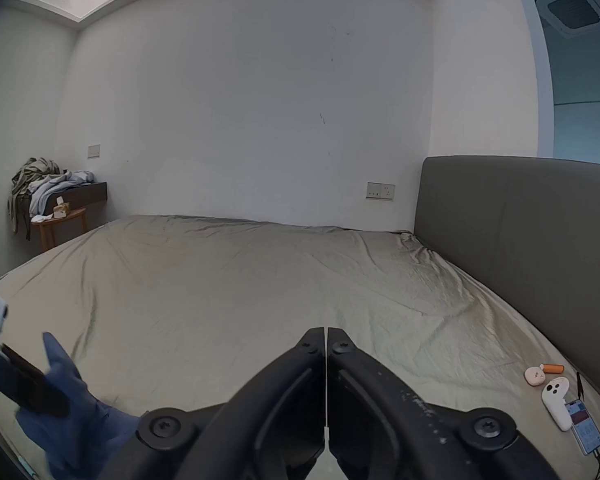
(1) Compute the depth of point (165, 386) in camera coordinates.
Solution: 330 mm
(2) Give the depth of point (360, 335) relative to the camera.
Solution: 510 mm
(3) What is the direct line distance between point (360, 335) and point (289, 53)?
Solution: 1487 mm
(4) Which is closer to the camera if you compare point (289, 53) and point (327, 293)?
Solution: Point (327, 293)
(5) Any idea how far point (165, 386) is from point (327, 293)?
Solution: 507 mm
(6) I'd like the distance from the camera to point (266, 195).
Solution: 1379 mm
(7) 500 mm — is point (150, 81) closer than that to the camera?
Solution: Nope
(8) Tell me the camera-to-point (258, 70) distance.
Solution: 1147 mm
